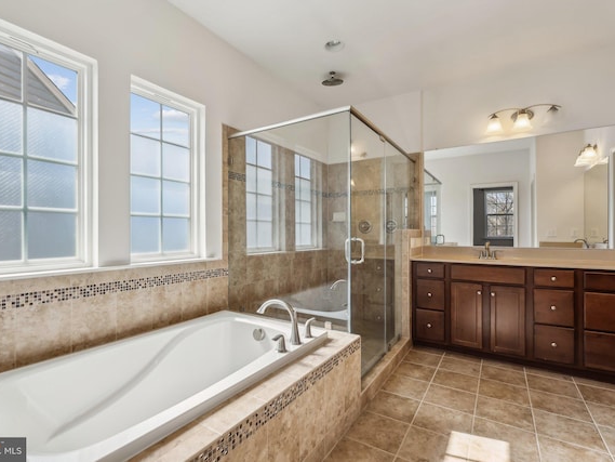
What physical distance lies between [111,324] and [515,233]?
3.35 meters

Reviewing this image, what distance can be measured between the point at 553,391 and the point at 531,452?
85 centimetres

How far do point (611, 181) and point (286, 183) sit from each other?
8.68ft

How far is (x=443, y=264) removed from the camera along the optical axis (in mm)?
2964

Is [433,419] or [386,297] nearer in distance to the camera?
[433,419]

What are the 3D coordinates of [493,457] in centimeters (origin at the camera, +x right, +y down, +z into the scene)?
(92, 112, 161)

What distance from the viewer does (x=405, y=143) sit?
3.53 m

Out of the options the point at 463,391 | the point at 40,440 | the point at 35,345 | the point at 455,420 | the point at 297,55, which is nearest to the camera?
the point at 40,440

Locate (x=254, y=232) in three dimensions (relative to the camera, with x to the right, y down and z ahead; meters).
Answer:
(-0.45, 0.01, 2.66)

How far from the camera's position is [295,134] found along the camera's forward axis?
2.56 metres

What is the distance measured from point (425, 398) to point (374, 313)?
0.71 meters

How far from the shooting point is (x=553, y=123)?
2.91m

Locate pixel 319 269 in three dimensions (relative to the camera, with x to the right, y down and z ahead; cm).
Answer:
(9, 31, 255)

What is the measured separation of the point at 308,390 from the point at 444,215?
255 centimetres

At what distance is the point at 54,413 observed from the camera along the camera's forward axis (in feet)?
4.19

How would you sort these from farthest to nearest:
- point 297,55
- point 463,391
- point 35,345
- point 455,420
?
point 297,55, point 463,391, point 455,420, point 35,345

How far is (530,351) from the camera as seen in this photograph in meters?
2.62

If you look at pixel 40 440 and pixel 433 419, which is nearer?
pixel 40 440

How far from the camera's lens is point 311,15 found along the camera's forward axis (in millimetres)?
2246

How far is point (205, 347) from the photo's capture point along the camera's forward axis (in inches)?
77.9

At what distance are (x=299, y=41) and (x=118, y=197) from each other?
6.03ft

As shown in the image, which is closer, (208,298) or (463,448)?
(463,448)

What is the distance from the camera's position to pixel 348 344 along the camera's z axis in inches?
70.2
